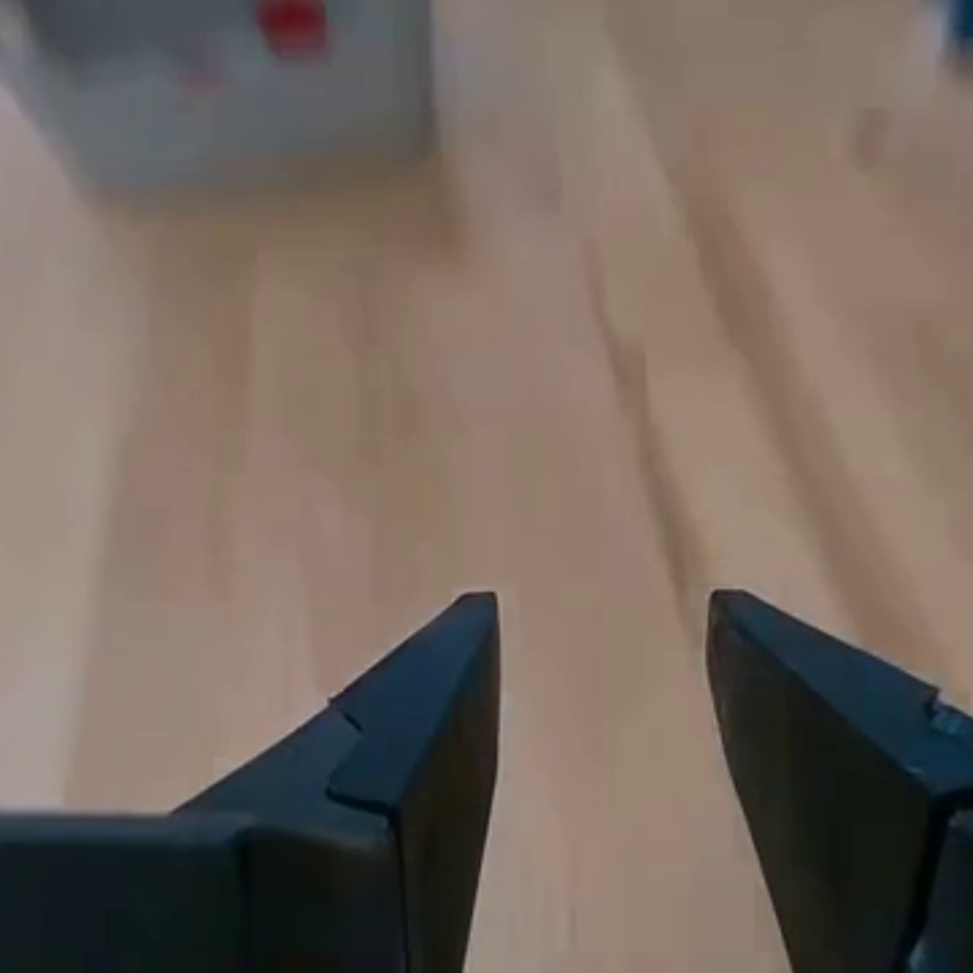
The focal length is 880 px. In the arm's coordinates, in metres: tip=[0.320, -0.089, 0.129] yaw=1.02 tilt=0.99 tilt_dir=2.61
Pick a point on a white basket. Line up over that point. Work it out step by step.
White basket: at (171, 95)
Going straight down, the gripper lands at: (583, 894)
Gap right in the image ≈ -0.162 m
Gap up in the image ≈ 0.310 m
Image right, in the arm's axes = (cos(yaw), sin(yaw)) = (cos(1.02), sin(1.02)) = (0.523, 0.852)
Image up, in the arm's axes = (-sin(yaw), cos(yaw)) = (-0.852, 0.523)
Move = gap right × image right + gap up × image up = -0.162 × (0.523, 0.852) + 0.310 × (-0.852, 0.523) = (-0.349, 0.024) m
Goal = tip + move = (0.320, -0.089) + (-0.349, 0.024) = (-0.029, -0.065) m
Length of the move = √((-0.349)² + 0.024²) = 0.350 m
Already lined up (within 0.02 m)? 0.350 ≥ 0.02, so no
